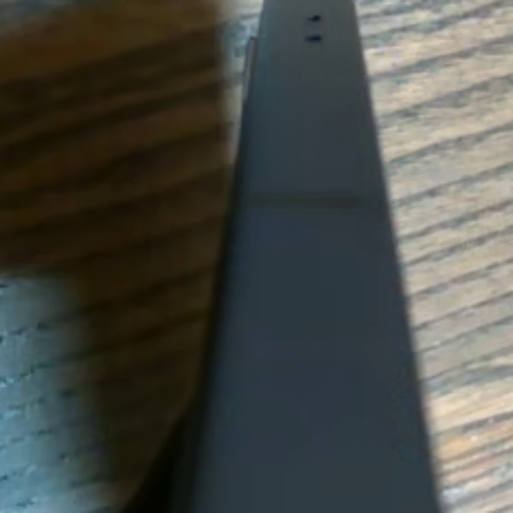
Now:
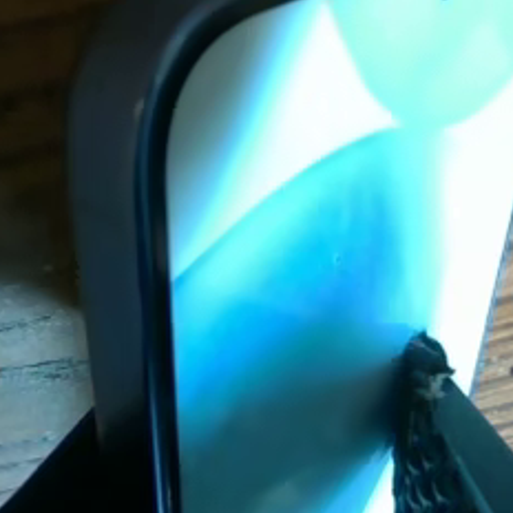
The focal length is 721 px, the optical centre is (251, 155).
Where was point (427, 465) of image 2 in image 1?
on the gripper
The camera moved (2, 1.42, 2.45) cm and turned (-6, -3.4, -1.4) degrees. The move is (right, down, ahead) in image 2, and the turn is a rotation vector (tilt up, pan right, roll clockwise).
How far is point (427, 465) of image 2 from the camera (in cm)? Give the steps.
In image 1: it moves with the camera, so can't triangulate
Depth ≈ 7.7 cm
